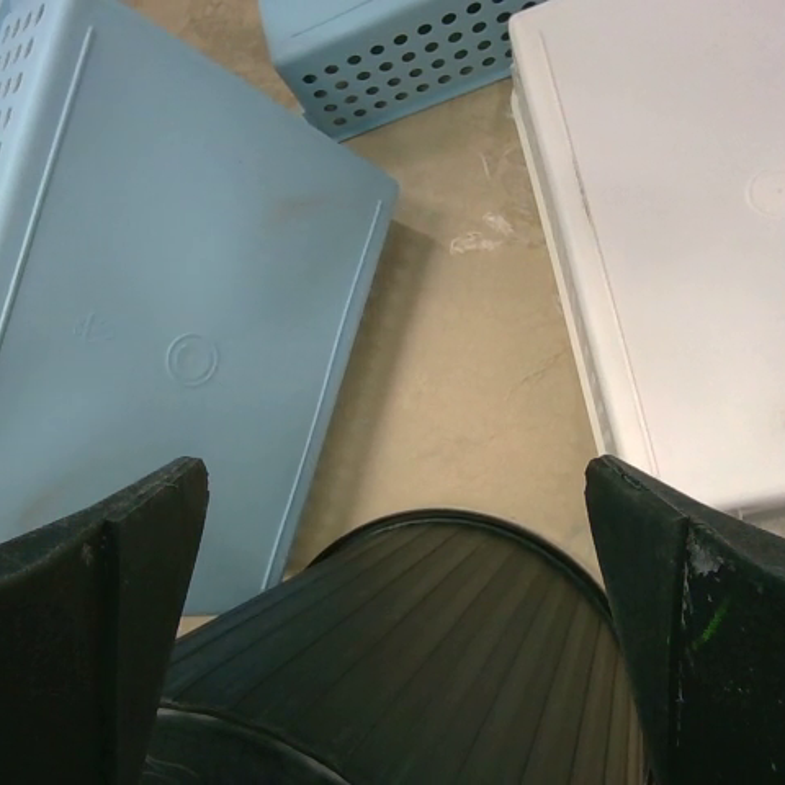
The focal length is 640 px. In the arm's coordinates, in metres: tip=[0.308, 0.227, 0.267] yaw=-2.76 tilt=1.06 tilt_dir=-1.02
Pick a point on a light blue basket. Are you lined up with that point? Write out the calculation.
Light blue basket: pixel (151, 252)
Where the gripper would land if it went straight down: (522, 484)
Error right in the picture ≈ -0.140 m
Error up in the picture ≈ 0.100 m
Picture right, in the arm's axes = (cos(yaw), sin(yaw)) = (cos(-2.76), sin(-2.76)) = (-0.928, -0.372)
Picture up, in the arm's axes = (-sin(yaw), cos(yaw)) = (0.372, -0.928)
Move = error right · picture right + error up · picture up = -0.140 · (-0.928, -0.372) + 0.100 · (0.372, -0.928) = (0.167, -0.041) m
New position = tip + move = (0.308, 0.227) + (0.167, -0.041) = (0.475, 0.186) m
Length of the move = √(0.167² + (-0.041)²) = 0.172 m
Lined up (within 0.02 m)? 0.172 ≥ 0.02, so no
